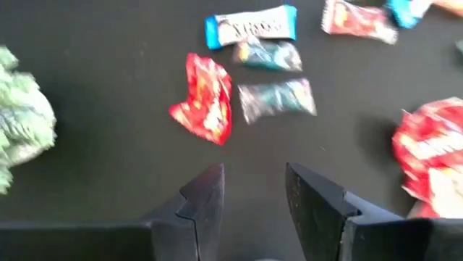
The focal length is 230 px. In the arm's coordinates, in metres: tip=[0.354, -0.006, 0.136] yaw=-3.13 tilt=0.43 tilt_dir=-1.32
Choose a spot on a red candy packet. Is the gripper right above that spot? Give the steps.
Red candy packet: pixel (428, 136)
Going straight down, the gripper lands at: (260, 155)
Offset right in the image ≈ 0.161 m
Offset up in the image ≈ 0.019 m
Image right, in the arm's axes = (cos(yaw), sin(yaw)) = (cos(-3.13), sin(-3.13)) = (-1.000, -0.012)
Image up, in the arm's axes = (-sin(yaw), cos(yaw)) = (0.012, -1.000)
Move = offset right · image right + offset up · image up = 0.161 · (-1.000, -0.012) + 0.019 · (0.012, -1.000) = (-0.161, -0.021) m
Goal = tip + move = (0.354, -0.006) + (-0.161, -0.021) = (0.193, -0.027) m
Length of the move = √((-0.161)² + (-0.021)²) = 0.162 m
Lined up (within 0.02 m)? 0.162 ≥ 0.02, so no
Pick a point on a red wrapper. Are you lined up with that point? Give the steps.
Red wrapper: pixel (201, 113)
Going straight down, the gripper lands at: (260, 155)
Offset right in the image ≈ -0.060 m
Offset up in the image ≈ 0.044 m
Image right, in the arm's axes = (cos(yaw), sin(yaw)) = (cos(-3.13), sin(-3.13)) = (-1.000, -0.012)
Image up, in the arm's axes = (-sin(yaw), cos(yaw)) = (0.012, -1.000)
Move = offset right · image right + offset up · image up = -0.060 · (-1.000, -0.012) + 0.044 · (0.012, -1.000) = (0.061, -0.043) m
Goal = tip + move = (0.354, -0.006) + (0.061, -0.043) = (0.415, -0.049) m
Length of the move = √(0.061² + (-0.043)²) = 0.075 m
Lined up (within 0.02 m)? 0.075 ≥ 0.02, so no
